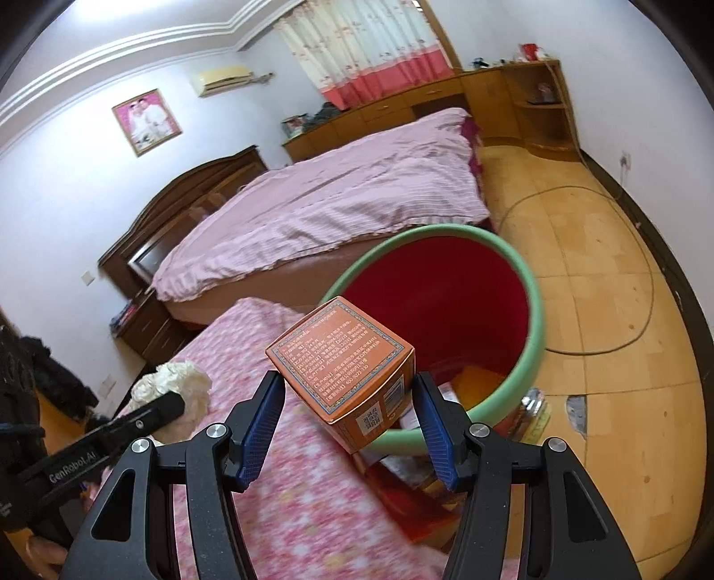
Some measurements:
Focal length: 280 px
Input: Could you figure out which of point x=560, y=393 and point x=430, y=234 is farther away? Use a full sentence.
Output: In terms of distance to the camera, between point x=560, y=393 and point x=430, y=234 the larger belongs to point x=560, y=393.
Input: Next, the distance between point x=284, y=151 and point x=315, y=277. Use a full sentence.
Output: distance from point x=284, y=151 to point x=315, y=277 is roughly 3.058 m
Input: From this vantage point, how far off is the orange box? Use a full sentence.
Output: Looking through the camera, the orange box is about 0.105 m away.
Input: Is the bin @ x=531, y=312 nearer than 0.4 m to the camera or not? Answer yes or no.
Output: Yes
